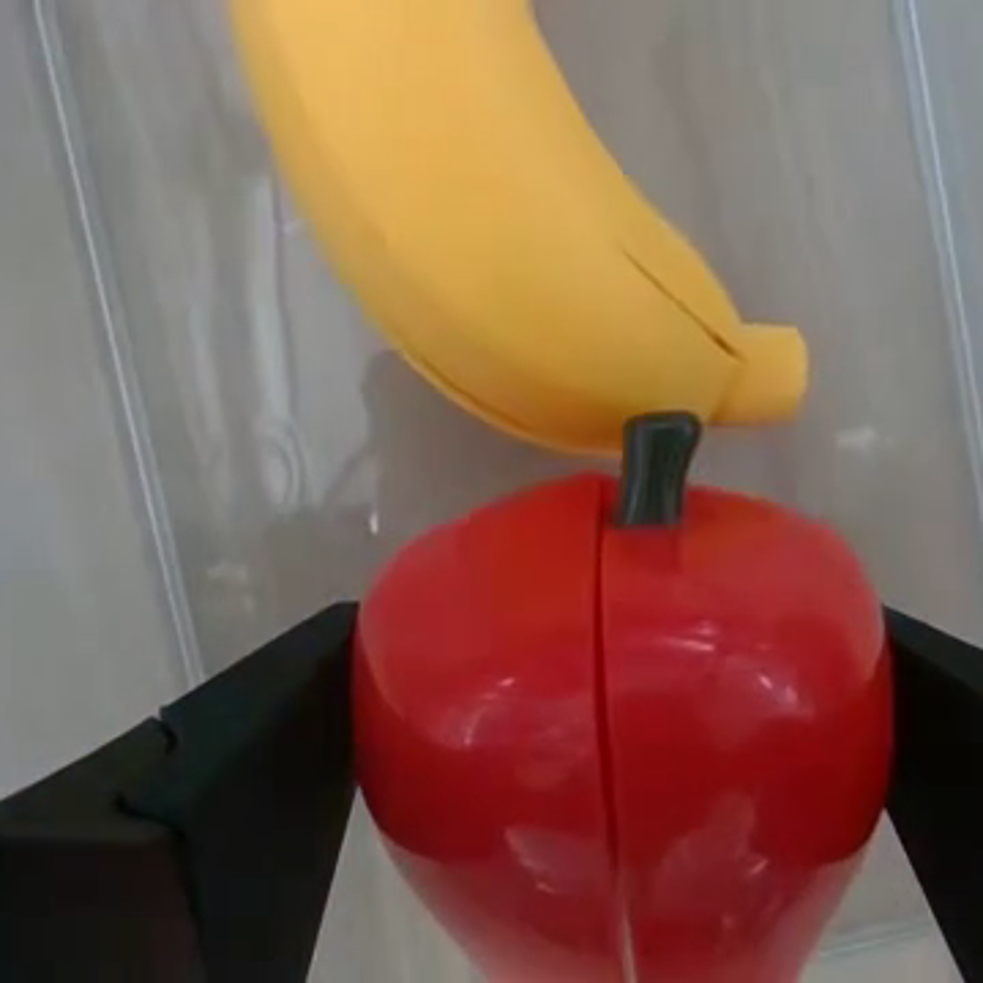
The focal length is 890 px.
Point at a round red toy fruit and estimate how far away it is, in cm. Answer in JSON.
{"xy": [623, 684], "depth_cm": 7.2}
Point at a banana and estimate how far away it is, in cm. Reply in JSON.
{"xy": [544, 298], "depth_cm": 7.9}
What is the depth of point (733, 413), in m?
0.09
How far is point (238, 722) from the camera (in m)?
0.07
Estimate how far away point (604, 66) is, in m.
0.11
